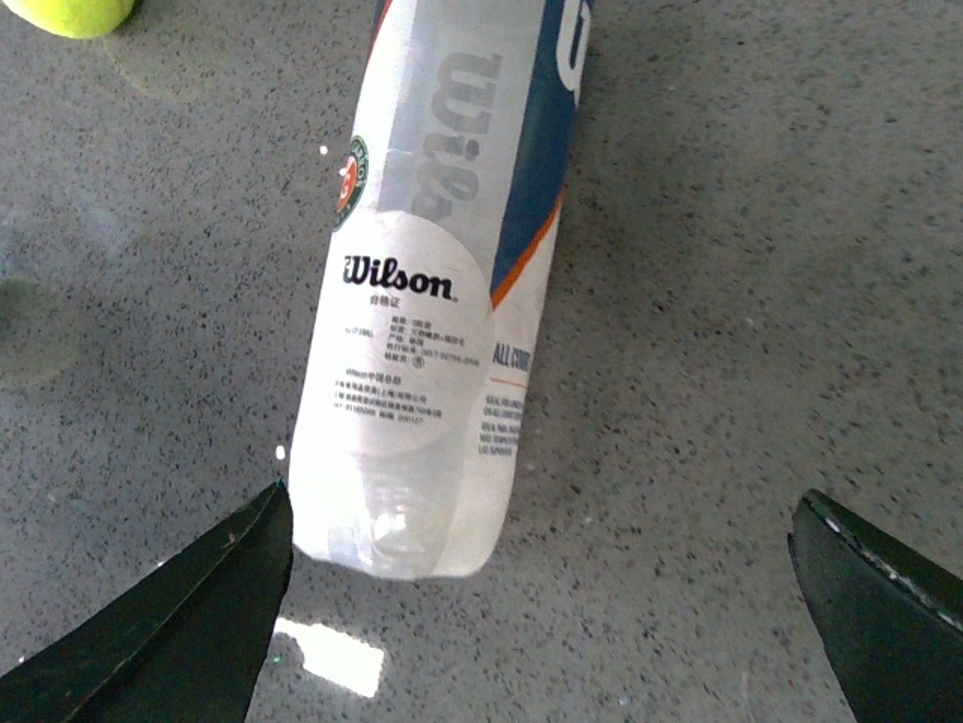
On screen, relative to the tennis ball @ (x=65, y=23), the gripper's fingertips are lower.
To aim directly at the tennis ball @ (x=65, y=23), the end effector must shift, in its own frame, up.
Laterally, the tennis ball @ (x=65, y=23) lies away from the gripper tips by 21.9 cm left.
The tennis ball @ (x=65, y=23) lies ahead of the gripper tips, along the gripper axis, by 26.9 cm.
